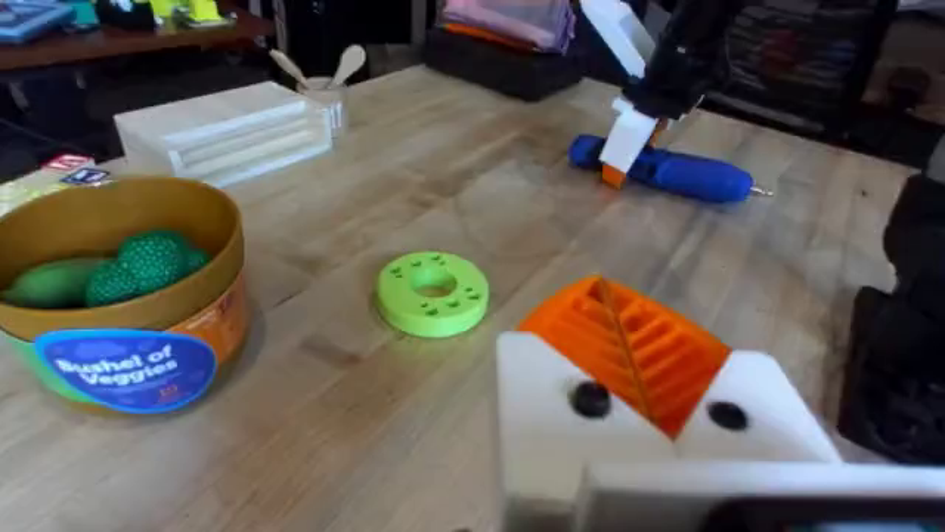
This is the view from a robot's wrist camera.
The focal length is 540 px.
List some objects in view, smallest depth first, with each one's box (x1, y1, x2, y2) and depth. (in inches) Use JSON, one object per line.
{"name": "green toy vegetable", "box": [86, 231, 210, 306], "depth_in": 11.1}
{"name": "brown toy basket", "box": [0, 177, 248, 402], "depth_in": 11.7}
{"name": "green toy vegetable", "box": [1, 257, 108, 309], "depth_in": 11.8}
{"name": "green plastic ring", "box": [377, 251, 489, 338], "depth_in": 17.0}
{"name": "white drawer box", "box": [115, 81, 332, 186], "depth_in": 21.5}
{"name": "wooden spoon", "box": [325, 44, 366, 89], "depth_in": 25.0}

